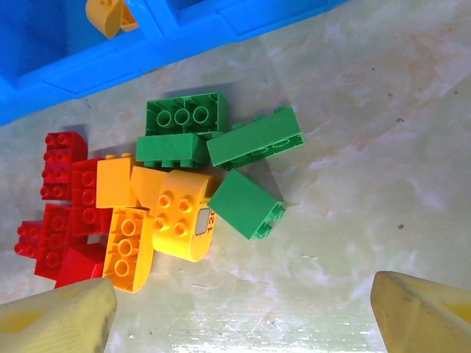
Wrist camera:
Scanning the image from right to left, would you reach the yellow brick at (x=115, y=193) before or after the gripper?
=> after
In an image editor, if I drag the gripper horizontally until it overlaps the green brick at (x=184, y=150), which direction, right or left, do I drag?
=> left
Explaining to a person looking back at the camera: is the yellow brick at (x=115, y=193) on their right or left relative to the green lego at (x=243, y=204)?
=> right
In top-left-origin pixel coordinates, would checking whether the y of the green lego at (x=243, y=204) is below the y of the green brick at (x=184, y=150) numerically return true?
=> no
